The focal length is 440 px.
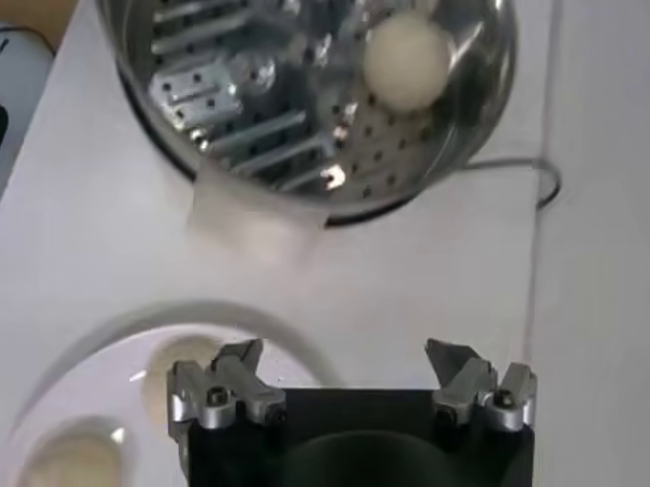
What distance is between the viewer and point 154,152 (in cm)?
46.1

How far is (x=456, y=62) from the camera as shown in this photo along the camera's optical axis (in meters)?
0.36

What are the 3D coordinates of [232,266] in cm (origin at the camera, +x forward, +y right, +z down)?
(45.9, -9.7, 2.4)

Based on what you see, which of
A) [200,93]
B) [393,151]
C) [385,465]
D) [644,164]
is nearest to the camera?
[385,465]

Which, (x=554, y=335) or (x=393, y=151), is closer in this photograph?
(x=393, y=151)

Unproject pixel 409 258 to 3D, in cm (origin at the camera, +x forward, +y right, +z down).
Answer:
(50.9, 9.8, 1.8)

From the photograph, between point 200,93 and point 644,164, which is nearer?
point 200,93

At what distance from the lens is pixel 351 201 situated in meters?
0.34

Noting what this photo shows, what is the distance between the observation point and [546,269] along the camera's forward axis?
548 millimetres

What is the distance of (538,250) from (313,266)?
0.953ft

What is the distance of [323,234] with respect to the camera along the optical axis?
489 millimetres

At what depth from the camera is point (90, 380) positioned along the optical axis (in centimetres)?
38.6

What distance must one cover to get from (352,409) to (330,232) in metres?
0.34

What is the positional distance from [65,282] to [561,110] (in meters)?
0.64

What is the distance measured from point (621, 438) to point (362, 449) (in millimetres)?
553

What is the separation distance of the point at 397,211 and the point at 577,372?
0.972 ft

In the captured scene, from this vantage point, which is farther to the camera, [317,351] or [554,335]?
[554,335]

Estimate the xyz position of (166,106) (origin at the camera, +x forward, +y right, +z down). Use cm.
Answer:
(32.1, -11.6, -10.0)

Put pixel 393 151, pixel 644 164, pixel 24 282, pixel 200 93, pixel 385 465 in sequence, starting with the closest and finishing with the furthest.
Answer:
pixel 385 465 < pixel 200 93 < pixel 393 151 < pixel 24 282 < pixel 644 164

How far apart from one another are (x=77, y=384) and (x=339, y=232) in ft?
0.96

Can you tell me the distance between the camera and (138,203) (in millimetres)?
447

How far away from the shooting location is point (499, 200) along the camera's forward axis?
0.55 m

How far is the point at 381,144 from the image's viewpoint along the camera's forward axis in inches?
14.39
